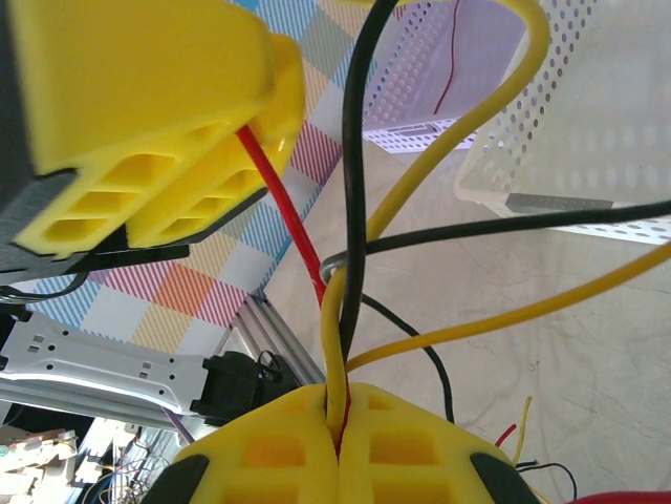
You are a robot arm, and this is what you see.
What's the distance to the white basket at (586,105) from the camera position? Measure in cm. 40.5 centimetres
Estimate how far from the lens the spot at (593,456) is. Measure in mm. 288 millimetres
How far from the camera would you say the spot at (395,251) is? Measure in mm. 541 millimetres
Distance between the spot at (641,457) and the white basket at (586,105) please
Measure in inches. 12.4 inches
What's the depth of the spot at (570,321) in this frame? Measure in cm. 33.7 centimetres
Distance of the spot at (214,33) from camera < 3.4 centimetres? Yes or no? No
